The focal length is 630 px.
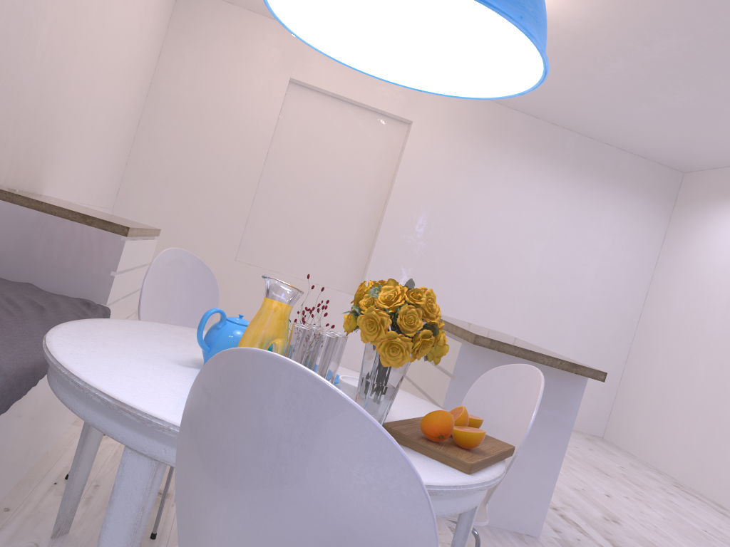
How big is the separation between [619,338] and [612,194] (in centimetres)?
151

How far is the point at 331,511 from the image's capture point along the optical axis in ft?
2.29

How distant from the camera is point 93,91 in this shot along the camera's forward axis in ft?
13.4

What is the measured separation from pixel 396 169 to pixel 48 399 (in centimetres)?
459

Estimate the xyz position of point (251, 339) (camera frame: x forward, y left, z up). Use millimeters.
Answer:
(1334, 240, -139)

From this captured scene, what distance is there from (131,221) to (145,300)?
1561 mm

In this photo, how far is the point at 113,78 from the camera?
14.6 ft

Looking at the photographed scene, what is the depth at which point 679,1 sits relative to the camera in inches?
140

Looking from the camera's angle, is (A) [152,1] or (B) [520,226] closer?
(A) [152,1]

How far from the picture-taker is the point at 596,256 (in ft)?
21.5

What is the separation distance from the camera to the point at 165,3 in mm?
5288

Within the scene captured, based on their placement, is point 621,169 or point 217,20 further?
point 621,169

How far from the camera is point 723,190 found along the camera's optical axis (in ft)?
19.8

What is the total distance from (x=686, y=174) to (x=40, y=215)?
6196mm

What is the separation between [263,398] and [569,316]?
621 centimetres

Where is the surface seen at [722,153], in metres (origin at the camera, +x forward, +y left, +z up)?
(5.75, -3.25, 1.09)

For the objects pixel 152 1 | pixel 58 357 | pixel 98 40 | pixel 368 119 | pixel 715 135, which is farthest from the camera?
pixel 368 119

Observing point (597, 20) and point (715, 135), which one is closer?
point (597, 20)

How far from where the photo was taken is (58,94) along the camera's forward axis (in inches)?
138

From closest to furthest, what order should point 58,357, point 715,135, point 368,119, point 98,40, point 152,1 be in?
point 58,357
point 98,40
point 152,1
point 715,135
point 368,119

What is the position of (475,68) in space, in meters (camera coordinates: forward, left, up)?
(1.42, -0.25, 0.46)

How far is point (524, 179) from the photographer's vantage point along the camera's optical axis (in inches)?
250

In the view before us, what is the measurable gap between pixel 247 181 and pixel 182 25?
150 cm
